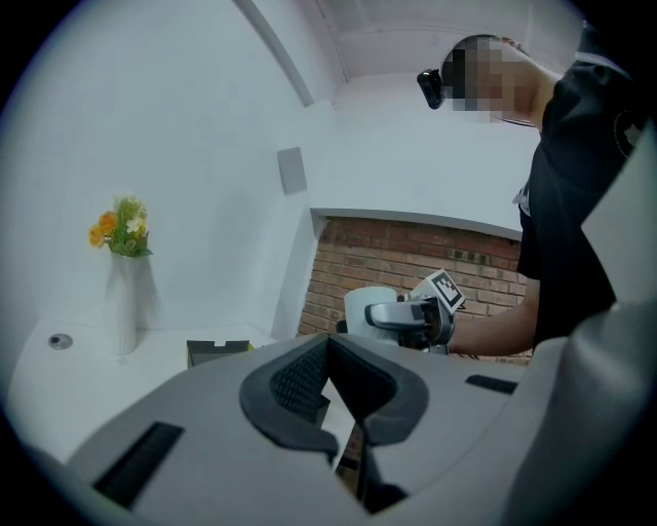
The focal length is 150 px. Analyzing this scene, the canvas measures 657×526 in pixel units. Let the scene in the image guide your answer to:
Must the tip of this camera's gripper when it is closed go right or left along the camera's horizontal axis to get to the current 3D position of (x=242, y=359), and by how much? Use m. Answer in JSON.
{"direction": "left", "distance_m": 0.054}

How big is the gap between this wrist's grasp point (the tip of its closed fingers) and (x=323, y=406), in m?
0.232

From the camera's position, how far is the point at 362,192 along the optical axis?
2.203ft

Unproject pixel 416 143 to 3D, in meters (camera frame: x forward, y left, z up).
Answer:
(0.626, -0.459, 0.620)

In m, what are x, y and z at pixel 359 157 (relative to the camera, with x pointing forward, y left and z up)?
(0.722, -0.168, 0.554)

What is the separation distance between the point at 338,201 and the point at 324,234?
0.215 meters

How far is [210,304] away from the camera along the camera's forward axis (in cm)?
50.6

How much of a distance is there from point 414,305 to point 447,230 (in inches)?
26.86

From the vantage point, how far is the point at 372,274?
0.722m

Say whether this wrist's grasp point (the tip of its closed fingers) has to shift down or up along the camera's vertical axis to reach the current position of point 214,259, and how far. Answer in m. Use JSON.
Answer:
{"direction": "up", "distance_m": 0.064}

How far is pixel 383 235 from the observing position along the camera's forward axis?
0.744 m

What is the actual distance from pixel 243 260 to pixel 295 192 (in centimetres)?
42.2

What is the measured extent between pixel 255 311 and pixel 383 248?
69.0cm

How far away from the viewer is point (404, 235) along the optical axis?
27.82 inches

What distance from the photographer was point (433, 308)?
18.7 cm

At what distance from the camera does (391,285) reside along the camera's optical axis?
0.680 meters

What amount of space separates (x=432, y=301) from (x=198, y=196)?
668 mm

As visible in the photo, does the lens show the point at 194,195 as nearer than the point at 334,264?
Yes

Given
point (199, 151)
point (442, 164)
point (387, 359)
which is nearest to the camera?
point (387, 359)

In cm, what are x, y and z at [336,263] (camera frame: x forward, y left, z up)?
(80.0, -4.2, -0.7)

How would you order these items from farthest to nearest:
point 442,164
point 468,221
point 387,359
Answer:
1. point 442,164
2. point 468,221
3. point 387,359

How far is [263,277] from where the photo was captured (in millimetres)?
702

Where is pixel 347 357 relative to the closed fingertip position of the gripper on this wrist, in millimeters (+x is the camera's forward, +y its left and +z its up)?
(-24, -4, -5)

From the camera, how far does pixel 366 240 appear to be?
2.524 feet

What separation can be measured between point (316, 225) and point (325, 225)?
0.204 feet

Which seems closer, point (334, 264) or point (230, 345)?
point (230, 345)

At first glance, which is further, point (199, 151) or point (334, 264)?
point (334, 264)
